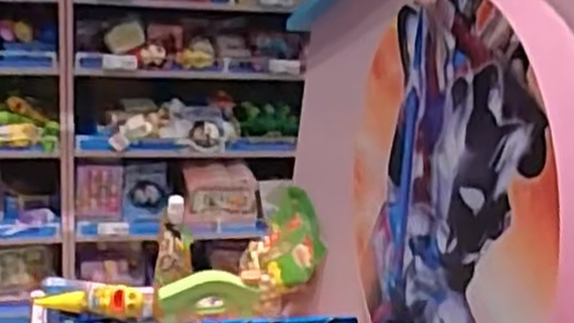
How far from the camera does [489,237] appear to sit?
0.46m

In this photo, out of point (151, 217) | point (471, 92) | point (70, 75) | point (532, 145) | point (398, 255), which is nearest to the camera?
point (532, 145)

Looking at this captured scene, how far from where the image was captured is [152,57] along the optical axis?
211.3cm

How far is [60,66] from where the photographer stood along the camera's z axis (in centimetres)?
208.8

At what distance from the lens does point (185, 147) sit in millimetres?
2206

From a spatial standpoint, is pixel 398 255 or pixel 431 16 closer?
pixel 431 16

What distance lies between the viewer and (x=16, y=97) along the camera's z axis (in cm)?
215.4

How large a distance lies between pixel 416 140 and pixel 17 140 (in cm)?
178.6

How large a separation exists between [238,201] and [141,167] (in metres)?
0.30

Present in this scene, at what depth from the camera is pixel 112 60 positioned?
2.14 metres

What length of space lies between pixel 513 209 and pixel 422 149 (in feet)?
0.40

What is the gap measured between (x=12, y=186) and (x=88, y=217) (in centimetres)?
24.6

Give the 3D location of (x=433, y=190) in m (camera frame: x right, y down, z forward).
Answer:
(0.097, 0.019, 0.527)

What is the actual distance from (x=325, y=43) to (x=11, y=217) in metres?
1.65

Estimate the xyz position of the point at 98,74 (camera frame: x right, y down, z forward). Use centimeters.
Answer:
(-53.9, -25.0, 220.7)

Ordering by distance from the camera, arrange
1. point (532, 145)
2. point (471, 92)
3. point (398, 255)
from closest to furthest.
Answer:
point (532, 145) < point (471, 92) < point (398, 255)

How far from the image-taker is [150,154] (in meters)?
2.18

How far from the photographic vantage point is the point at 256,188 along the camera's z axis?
2.31 meters

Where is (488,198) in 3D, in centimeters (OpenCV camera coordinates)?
(11.5, 2.1, 45.4)

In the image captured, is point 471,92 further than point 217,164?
No

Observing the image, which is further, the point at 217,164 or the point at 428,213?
the point at 217,164

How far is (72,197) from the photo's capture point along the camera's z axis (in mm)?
2319

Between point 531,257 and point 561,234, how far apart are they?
0.072 ft
